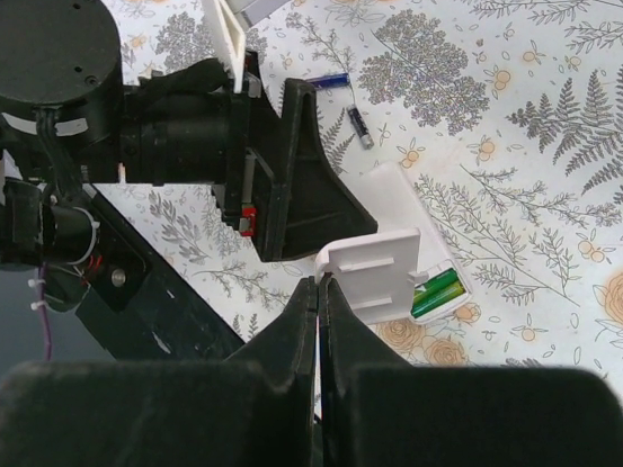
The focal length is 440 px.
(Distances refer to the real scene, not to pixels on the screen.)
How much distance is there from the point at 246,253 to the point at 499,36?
29.5 cm

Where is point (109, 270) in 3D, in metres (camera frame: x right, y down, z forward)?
(-0.224, 0.041, 0.497)

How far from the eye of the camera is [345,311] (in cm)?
11.1

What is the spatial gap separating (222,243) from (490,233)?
0.252m

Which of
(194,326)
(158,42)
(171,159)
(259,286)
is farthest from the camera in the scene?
(158,42)

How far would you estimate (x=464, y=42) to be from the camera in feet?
1.212

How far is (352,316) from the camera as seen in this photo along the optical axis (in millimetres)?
107

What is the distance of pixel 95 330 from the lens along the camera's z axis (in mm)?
505

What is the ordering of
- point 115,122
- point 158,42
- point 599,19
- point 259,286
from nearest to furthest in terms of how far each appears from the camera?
point 115,122 < point 599,19 < point 259,286 < point 158,42

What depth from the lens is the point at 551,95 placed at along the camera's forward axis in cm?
33.7

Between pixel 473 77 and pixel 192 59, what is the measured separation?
30.2cm

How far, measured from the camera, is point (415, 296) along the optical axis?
1.150 feet

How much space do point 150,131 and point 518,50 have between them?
29.3 centimetres

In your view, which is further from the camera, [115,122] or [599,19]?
[599,19]

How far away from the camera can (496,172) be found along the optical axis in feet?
1.143

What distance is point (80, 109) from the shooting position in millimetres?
181

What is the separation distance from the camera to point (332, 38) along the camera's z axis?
421mm

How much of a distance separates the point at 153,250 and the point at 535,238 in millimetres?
374

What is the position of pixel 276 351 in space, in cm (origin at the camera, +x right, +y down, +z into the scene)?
(-0.7, 2.3, 8.6)

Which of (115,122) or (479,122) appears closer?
(115,122)

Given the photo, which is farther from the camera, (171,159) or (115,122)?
(171,159)

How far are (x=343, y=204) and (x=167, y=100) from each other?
117 mm

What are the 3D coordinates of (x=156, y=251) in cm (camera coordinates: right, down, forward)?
(-16.8, 1.9, 48.3)
